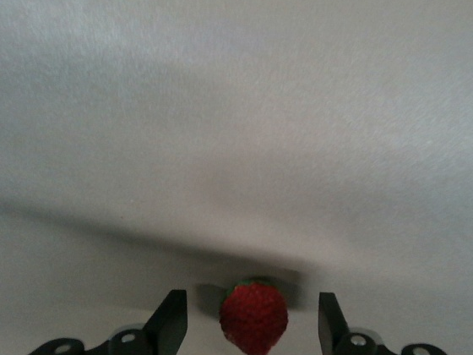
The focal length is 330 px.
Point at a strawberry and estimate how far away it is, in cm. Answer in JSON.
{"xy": [254, 307], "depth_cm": 14.0}
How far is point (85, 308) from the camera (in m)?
0.160
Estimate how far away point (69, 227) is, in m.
0.150
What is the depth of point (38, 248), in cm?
15.1
